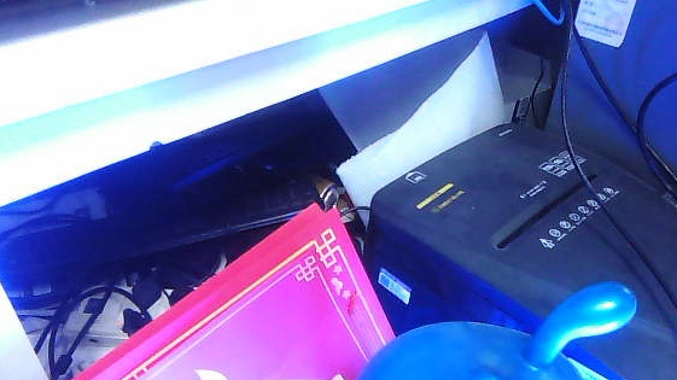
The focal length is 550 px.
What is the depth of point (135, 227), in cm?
73.9
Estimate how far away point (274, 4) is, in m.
0.443
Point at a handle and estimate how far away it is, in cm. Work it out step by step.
Location: (600, 308)
Opposite edges: (527, 347), (631, 292)
Size in pixels = √((631 - 527)² + (347 - 292)²) = 118 px
True size ≈ 7.0 cm
Distance = focal length × true size / size in pixels = 550 × 7.0 / 118 = 32.6 cm
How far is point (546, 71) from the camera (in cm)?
78.6
